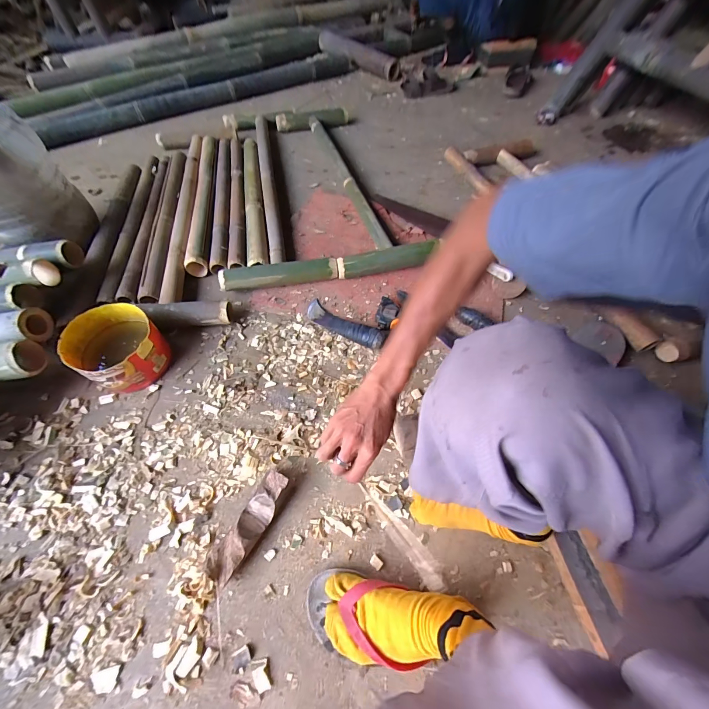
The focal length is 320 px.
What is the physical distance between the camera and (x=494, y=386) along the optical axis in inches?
7.00

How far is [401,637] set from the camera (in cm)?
39.3

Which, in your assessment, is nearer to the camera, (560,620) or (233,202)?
(560,620)

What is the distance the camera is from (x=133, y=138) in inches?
44.12

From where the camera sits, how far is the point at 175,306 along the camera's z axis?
0.672 meters

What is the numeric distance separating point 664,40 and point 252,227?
126.2cm

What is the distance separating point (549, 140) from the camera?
102.8 centimetres

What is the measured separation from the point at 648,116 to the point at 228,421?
63.12 inches

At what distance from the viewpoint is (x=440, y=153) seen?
3.404ft

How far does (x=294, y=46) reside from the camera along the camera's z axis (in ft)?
5.771

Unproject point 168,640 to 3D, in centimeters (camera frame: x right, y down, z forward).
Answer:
(-25.0, 38.2, 42.6)

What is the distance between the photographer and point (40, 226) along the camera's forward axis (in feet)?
2.276

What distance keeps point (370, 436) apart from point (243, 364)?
38.3cm

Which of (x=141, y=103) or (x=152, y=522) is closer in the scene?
(x=152, y=522)

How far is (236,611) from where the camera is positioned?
449mm

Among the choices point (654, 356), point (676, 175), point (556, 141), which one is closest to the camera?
point (676, 175)

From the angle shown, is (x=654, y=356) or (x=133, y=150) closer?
(x=654, y=356)

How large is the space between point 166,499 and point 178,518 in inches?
1.58

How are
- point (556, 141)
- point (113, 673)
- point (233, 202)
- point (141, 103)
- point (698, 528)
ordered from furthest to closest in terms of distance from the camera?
point (141, 103), point (556, 141), point (233, 202), point (113, 673), point (698, 528)

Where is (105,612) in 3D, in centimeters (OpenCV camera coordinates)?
(-34.3, 35.6, 43.9)

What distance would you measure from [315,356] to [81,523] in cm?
46.4

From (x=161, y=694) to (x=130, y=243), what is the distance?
0.839 meters

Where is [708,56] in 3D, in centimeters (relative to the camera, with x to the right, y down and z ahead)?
(88.3, -74.4, 79.4)
